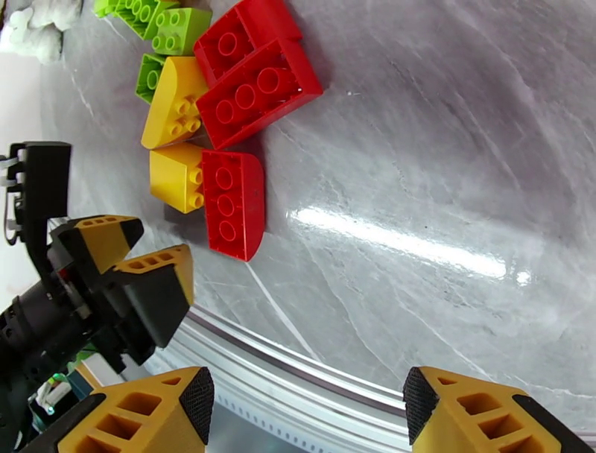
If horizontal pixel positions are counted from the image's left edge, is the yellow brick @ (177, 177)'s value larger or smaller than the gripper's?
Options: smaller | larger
smaller
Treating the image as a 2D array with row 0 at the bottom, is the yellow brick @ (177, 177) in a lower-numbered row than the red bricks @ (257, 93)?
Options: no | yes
yes
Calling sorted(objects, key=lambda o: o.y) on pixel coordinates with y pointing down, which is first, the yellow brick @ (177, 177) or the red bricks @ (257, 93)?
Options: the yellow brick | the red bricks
the red bricks
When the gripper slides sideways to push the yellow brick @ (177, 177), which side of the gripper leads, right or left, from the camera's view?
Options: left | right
left
